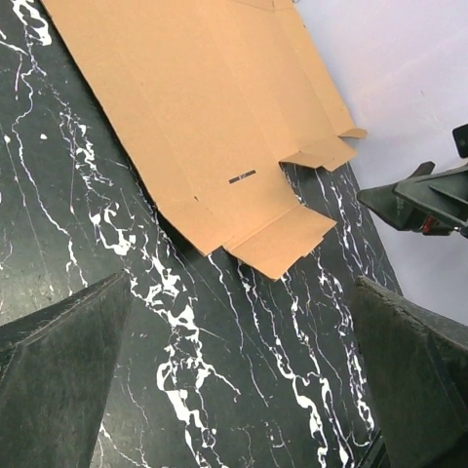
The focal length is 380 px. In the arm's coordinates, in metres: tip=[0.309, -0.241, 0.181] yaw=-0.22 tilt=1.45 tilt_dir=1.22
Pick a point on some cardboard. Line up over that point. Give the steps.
Cardboard: pixel (215, 92)
Spot straight below the gripper: (57, 351)
Offset right in the image ≈ 0.110 m
Offset up in the image ≈ 0.336 m
Image right, in the arm's axes = (cos(yaw), sin(yaw)) = (cos(-0.22), sin(-0.22)) = (0.976, -0.218)
Image up, in the arm's axes = (-sin(yaw), cos(yaw)) = (0.218, 0.976)
Move = offset right · image right + offset up · image up = 0.110 · (0.976, -0.218) + 0.336 · (0.218, 0.976) = (0.181, 0.304) m
Goal = tip + move = (0.309, -0.241) + (0.181, 0.304) = (0.490, 0.063) m
Distance to move = √(0.181² + 0.304²) = 0.354 m
Lined up already (within 0.02 m)? 0.354 ≥ 0.02, so no
